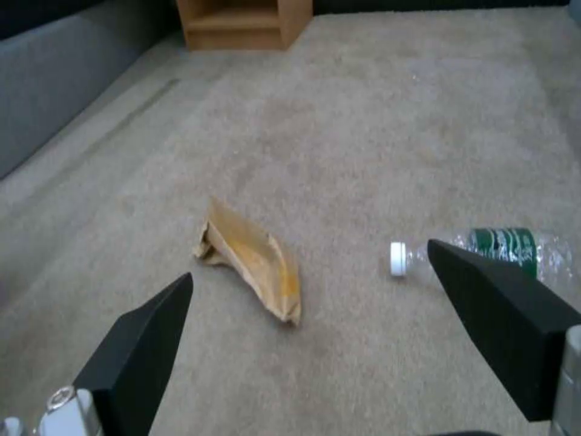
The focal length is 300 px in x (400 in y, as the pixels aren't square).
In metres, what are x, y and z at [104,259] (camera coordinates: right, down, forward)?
(-0.287, 0.052, 0.455)

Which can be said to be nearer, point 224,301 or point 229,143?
point 224,301

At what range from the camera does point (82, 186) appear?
1.939 ft

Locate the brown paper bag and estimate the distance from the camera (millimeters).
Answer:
(252, 261), 365 millimeters

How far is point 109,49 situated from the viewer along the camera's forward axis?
3.054ft

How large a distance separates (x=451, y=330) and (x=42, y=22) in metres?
0.97

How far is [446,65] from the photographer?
29.26 inches

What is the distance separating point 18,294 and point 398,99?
0.73 m

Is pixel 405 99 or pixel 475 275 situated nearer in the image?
pixel 475 275

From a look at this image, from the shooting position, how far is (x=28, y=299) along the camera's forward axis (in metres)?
0.42

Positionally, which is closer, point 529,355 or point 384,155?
point 529,355

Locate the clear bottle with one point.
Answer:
[484,251]

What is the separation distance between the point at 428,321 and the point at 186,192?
1.374 feet

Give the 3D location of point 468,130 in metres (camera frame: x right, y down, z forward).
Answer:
(0.329, -0.118, 0.553)

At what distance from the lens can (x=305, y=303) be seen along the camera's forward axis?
1.200 ft

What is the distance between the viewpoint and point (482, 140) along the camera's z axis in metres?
0.53

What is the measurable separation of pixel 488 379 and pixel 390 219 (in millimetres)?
193

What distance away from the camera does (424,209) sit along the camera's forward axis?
1.446 feet

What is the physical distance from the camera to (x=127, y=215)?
1.694 ft
